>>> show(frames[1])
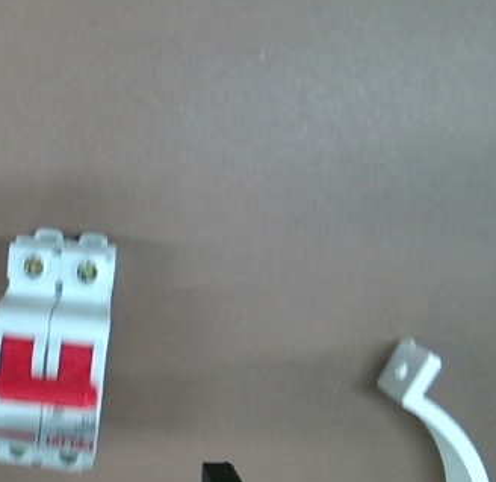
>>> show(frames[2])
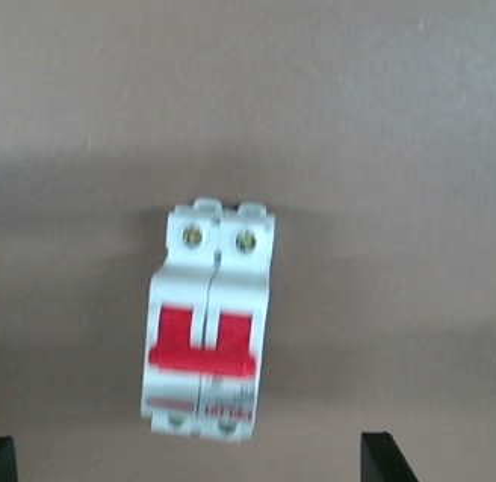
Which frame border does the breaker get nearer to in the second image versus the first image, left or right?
right
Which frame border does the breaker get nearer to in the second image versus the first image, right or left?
right
